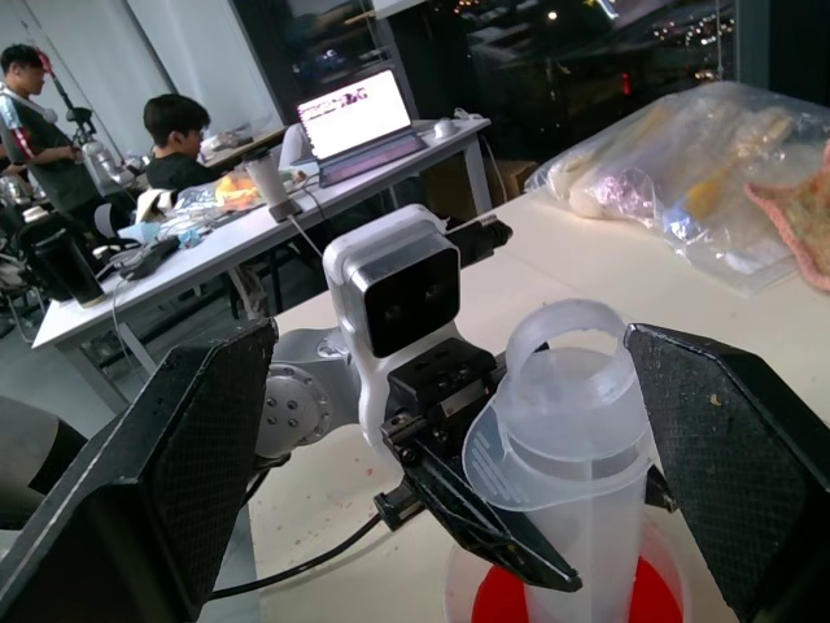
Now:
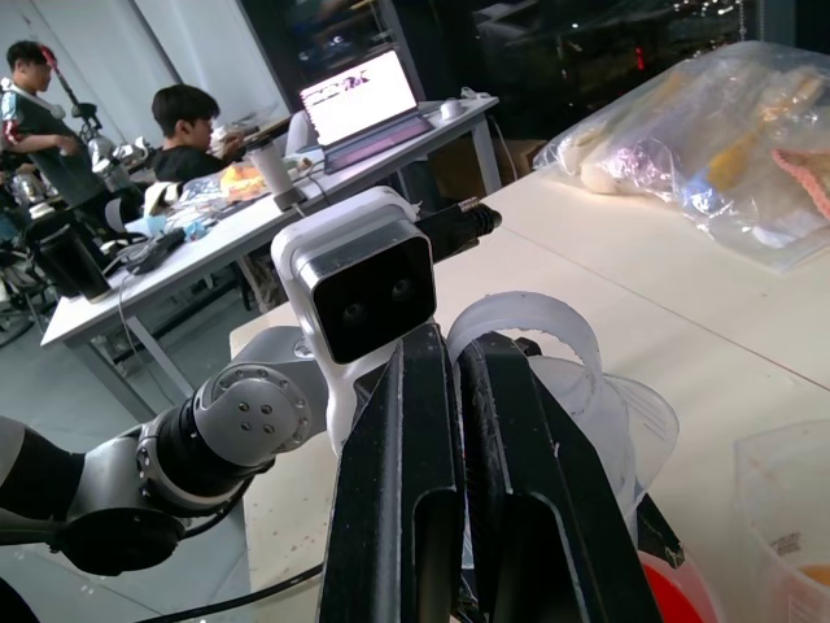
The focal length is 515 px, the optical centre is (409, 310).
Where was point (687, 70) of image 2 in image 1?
[669, 106]
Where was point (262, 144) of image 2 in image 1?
[260, 156]
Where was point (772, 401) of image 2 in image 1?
hidden
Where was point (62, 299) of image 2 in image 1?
[53, 302]
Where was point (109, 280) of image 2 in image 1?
[102, 285]
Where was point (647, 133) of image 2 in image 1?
[632, 163]
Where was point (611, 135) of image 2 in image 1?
[598, 163]
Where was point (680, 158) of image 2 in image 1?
[661, 188]
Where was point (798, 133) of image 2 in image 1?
[767, 169]
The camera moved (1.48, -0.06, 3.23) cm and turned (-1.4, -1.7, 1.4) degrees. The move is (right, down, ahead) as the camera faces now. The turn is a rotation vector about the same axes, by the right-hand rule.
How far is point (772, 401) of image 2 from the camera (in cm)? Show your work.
Match in image 1: hidden, so can't triangulate
Depth by eye ≈ 33.3 cm
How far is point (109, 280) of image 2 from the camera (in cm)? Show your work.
Match in image 1: (102, 285)
Lens distortion: small
Without the rotation = (102, 285) rotated by (1.4, 1.7, -1.4) degrees = (121, 280)
Shift in x = 121 - 109 = 12 px
Pixels from centre = 121 - 409 = -288 px
Depth = (focal length * move right - pixels from centre * move ahead) / shift = (515 * 1.48 - (-288) * 3.23) / 12 = (762.2 - (-930.24)) / 12 = 1692.44 / 12 = 141.0 cm
